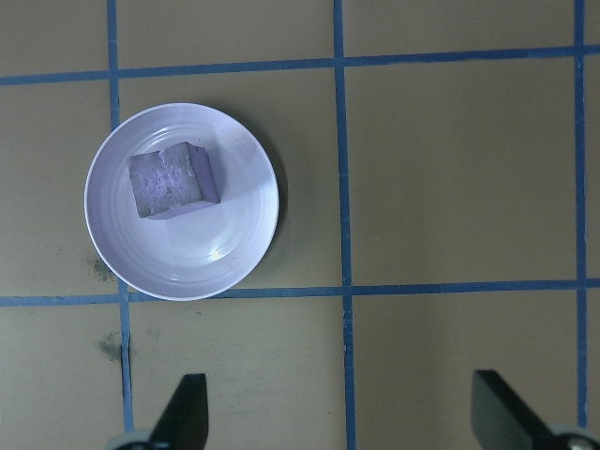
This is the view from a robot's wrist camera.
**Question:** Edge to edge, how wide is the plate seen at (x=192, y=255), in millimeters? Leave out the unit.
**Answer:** 196

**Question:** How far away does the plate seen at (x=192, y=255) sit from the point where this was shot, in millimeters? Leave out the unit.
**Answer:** 458

